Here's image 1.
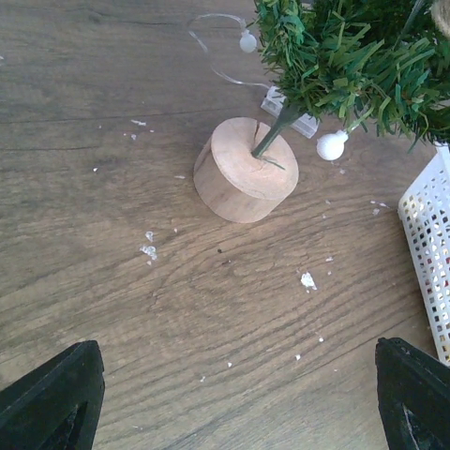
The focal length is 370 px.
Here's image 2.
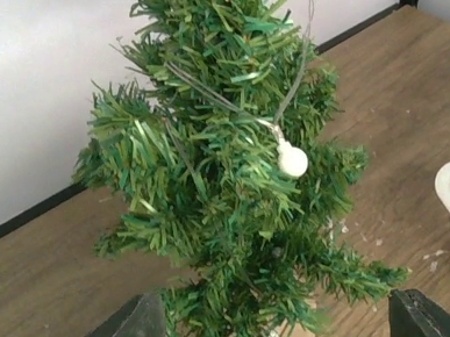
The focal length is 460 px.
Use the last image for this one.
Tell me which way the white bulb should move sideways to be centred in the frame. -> Left
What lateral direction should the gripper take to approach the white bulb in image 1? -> Right
